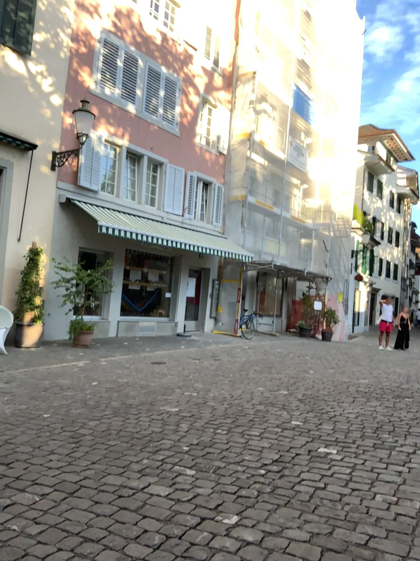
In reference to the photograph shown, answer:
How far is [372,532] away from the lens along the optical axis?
2.39 m

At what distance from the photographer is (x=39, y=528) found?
248 centimetres

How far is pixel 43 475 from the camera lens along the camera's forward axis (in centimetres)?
318

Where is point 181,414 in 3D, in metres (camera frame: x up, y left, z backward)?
(-1.39, 0.28, -4.66)

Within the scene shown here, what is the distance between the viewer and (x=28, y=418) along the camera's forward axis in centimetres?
438

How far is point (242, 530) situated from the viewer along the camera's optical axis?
7.94 feet

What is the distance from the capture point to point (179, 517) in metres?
2.58

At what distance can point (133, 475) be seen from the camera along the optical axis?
318 centimetres

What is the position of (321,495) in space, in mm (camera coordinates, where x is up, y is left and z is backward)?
(-1357, -692, -2875)

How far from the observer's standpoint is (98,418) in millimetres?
4453

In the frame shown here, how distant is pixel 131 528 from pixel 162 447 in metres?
1.29

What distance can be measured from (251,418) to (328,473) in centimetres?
139

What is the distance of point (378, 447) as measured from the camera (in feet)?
12.6

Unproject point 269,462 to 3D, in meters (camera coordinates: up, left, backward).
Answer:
(-1.38, -0.44, -3.44)
